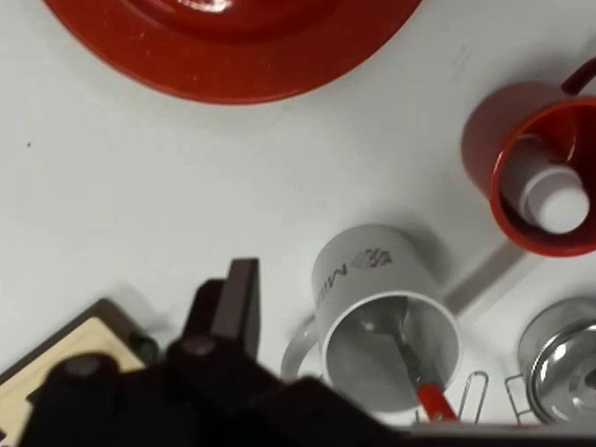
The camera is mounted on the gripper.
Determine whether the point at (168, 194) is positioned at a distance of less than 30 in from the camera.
yes

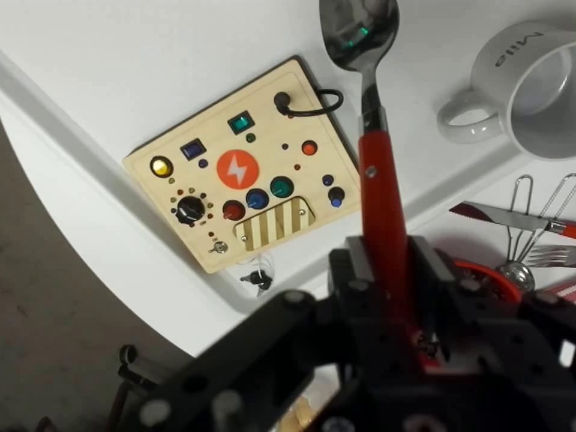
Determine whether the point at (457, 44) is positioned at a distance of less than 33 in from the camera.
yes

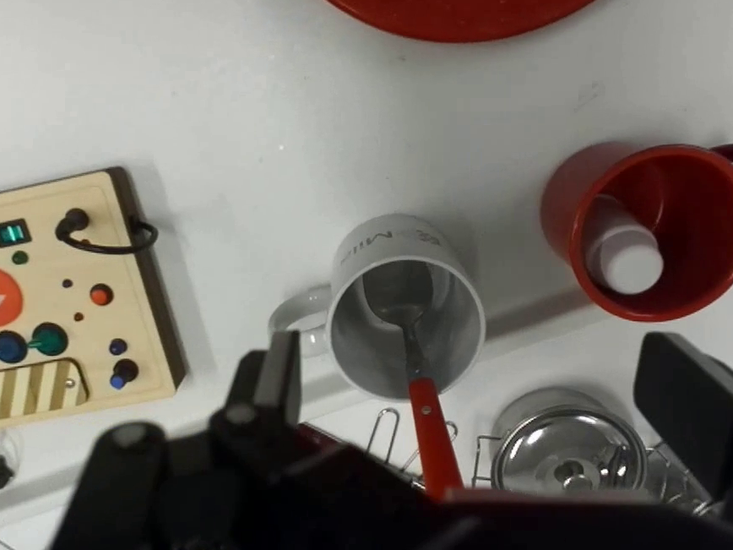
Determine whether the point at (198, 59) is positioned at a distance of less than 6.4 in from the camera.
no

